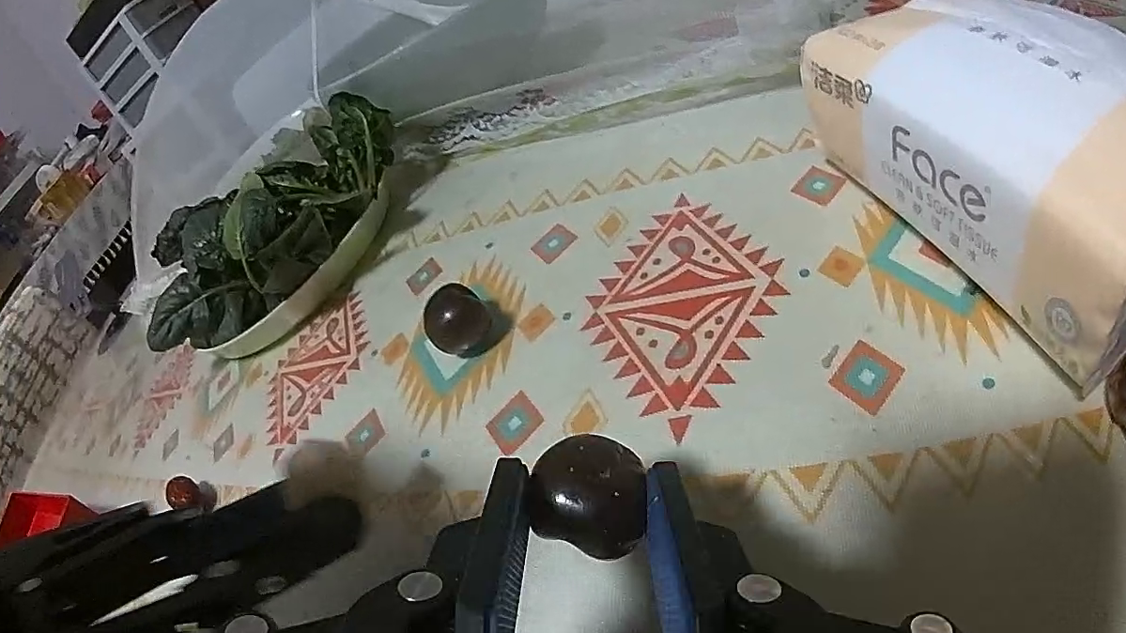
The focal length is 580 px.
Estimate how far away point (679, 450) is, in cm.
16.0
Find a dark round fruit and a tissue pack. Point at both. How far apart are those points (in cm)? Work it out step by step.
Dark round fruit: at (586, 494), depth: about 11.8 cm
Tissue pack: at (1029, 134), depth: about 10.3 cm
Offset across the image: about 13.5 cm
Depth offset = 11.8 - 10.3 = 1.5 cm
Distance = sqrt(offset across the image^2 + depth offset^2) = sqrt(13.5^2 + 1.5^2) = 13.6 cm
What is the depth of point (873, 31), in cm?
15.4
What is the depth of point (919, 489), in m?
0.12
